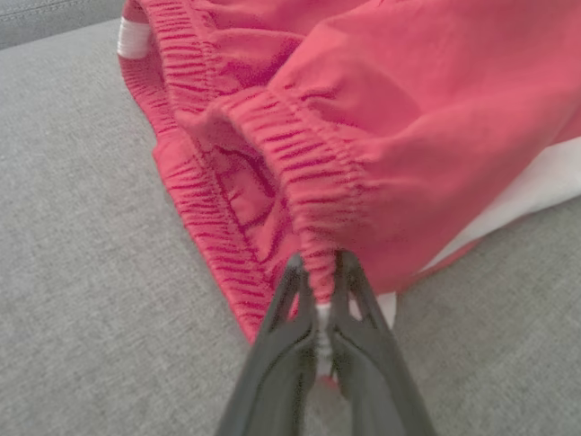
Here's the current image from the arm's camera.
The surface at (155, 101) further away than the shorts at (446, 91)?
yes

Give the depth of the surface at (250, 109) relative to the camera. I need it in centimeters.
11

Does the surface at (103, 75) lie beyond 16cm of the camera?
yes

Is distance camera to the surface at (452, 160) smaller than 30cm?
yes

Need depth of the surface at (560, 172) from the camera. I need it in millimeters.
166

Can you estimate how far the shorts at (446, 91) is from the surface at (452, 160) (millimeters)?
52

